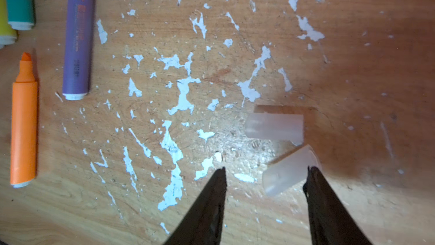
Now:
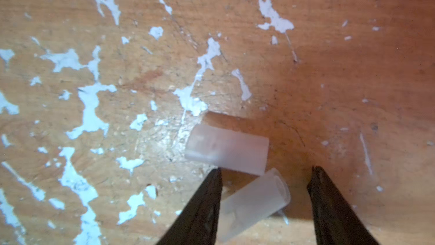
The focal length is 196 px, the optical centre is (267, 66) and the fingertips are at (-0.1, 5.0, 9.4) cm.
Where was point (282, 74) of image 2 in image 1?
[316, 72]
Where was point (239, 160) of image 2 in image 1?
[282, 136]
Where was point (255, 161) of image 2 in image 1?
[294, 138]
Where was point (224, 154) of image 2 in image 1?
[271, 132]
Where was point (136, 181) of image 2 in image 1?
[208, 148]
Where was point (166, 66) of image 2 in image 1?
[233, 66]
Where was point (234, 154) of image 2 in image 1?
[279, 132]
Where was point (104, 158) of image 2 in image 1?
[189, 130]
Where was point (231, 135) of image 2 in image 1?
[277, 118]
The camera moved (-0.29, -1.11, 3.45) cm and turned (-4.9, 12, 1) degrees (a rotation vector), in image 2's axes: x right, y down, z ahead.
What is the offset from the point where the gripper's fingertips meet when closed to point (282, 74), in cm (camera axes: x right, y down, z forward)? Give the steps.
In image 1: (316, 72)
Lens distortion: small
Corrected for the turn = (316, 72) rotated by (4.9, -12, -1) degrees = (274, 55)
Disparity in y = 55 - 74 = -19 px
Pixels from centre = 55 - 66 = -11 px
Depth = (focal length * move down - pixels from centre * move ahead) / disparity = (196 * (-1.11) - (-11) * 3.45) / (-19) = (-217.56 - (-37.95)) / (-19) = -179.61 / (-19) = 9.5 cm
Right of the camera = (x - centre x) * depth / focal length = (282 - 267) * 9.5 / 196 = 0.7 cm
Down from the camera = (y - centre y) * depth / focal length = (74 - 66) * 9.5 / 196 = 0.4 cm
Offset = (right, down, depth) - fingertips = (0.7, 0.4, 9.5) - (-0.1, 5.0, 9.4) = (0.8, -4.6, 0.1) cm
Between the fingers? no
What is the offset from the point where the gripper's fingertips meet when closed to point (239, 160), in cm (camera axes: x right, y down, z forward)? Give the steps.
In image 1: (282, 136)
Lens distortion: small
Corrected for the turn = (282, 136) rotated by (4.9, -12, -1) degrees = (242, 118)
Disparity in y = 118 - 160 = -42 px
Pixels from centre = 118 - 66 = 52 px
Depth = (focal length * move down - pixels from centre * move ahead) / disparity = (196 * (-1.11) - 52 * 3.45) / (-42) = (-217.56 - 179.4) / (-42) = -396.96 / (-42) = 9.5 cm
Right of the camera: about -1.4 cm
Down from the camera: about 4.3 cm
Offset = (right, down, depth) - fingertips = (-1.4, 4.3, 9.5) - (-0.1, 5.0, 9.4) = (-1.3, -0.7, 0.1) cm
Between the fingers? yes
